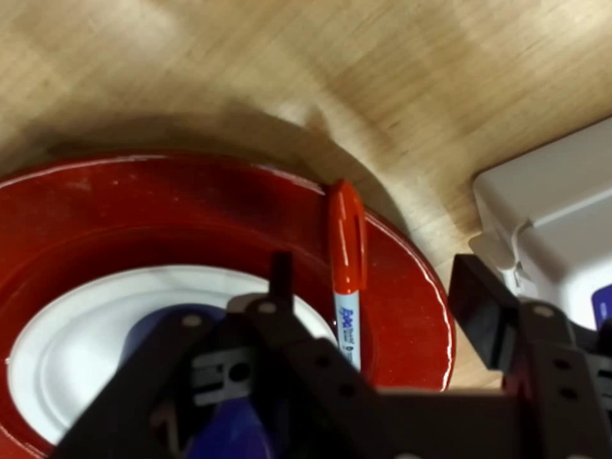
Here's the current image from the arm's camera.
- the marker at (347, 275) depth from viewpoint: 7.0 inches.
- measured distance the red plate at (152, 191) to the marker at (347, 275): 3.1 inches.
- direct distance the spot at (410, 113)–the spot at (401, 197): 1.5 inches.
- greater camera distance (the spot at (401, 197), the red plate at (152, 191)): The spot at (401, 197).
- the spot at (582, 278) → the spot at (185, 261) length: 5.4 inches.
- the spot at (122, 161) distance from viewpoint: 5.8 inches.
